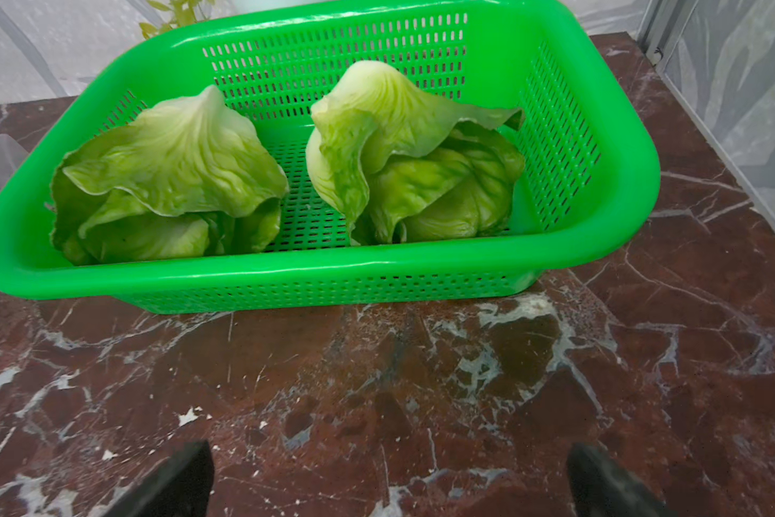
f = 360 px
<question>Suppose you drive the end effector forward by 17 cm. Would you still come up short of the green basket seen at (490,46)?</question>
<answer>Yes.</answer>
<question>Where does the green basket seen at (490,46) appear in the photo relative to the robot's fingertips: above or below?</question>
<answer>Above.</answer>
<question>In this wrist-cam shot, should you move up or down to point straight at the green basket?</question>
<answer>up</answer>
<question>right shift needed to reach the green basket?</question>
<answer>Yes.</answer>
